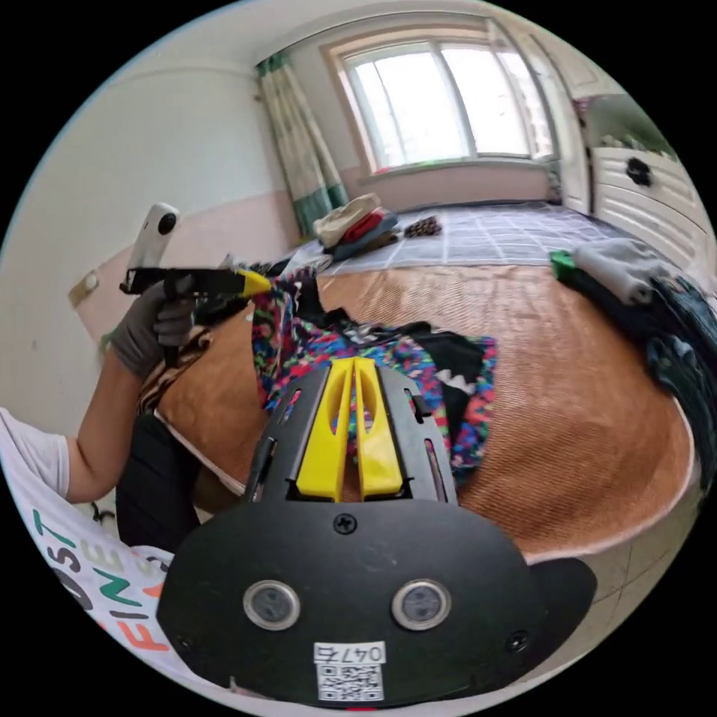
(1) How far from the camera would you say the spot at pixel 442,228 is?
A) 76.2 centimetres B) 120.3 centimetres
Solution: B)
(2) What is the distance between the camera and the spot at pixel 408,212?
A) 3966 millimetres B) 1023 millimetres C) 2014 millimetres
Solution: C)
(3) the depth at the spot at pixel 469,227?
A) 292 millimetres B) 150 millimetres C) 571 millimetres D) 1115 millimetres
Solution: D)
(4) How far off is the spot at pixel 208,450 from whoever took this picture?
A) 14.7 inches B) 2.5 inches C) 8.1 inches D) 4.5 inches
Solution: A)
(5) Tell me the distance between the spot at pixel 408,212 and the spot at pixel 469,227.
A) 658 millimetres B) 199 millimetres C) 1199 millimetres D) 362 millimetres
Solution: C)
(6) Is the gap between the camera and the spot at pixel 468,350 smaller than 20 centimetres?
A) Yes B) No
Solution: B)
